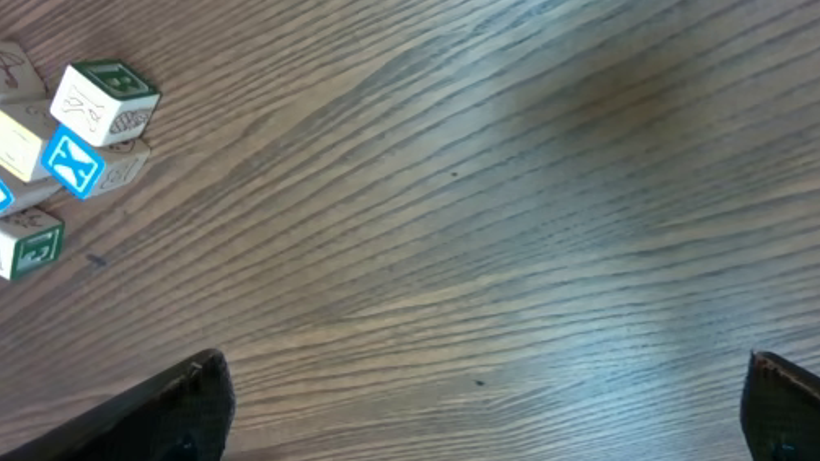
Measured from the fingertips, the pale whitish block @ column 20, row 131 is 0.300 meters away.
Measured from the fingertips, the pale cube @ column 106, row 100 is 0.252 meters away.
